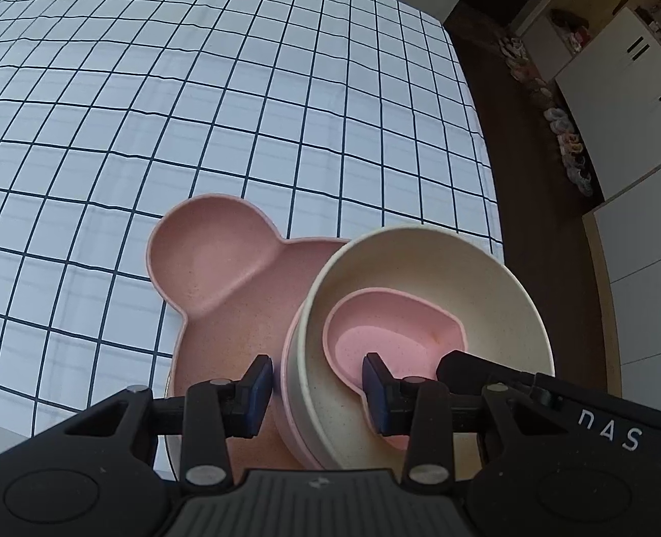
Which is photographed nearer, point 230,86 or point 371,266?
point 371,266

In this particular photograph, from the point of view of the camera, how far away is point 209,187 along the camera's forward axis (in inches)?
10.63

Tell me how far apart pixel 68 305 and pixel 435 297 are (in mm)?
222

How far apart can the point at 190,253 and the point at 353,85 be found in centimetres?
26.6

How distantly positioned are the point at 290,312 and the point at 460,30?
2630 mm

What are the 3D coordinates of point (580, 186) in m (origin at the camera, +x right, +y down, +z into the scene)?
(1.440, -0.473, 1.804)

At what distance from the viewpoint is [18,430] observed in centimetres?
16.3

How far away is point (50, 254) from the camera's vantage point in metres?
0.21

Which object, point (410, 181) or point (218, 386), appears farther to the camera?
point (410, 181)

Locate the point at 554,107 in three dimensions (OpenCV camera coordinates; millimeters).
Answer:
(1472, -1051, 2012)

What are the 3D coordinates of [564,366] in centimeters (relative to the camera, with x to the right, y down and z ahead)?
(97.3, 39.9, 132.6)

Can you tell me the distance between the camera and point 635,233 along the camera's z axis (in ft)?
4.56

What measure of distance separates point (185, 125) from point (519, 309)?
27.6 centimetres

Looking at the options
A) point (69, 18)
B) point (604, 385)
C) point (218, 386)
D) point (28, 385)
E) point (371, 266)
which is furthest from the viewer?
point (604, 385)

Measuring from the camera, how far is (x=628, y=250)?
4.683 feet

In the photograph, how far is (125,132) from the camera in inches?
10.30

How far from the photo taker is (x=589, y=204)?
180.2cm

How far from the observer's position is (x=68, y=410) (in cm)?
18.3

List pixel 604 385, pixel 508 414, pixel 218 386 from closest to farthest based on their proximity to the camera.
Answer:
1. pixel 508 414
2. pixel 218 386
3. pixel 604 385

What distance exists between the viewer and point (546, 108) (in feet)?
6.64

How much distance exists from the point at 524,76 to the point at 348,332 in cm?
266.8

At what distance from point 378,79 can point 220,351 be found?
0.34 metres

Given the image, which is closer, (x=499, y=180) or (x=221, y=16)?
(x=221, y=16)
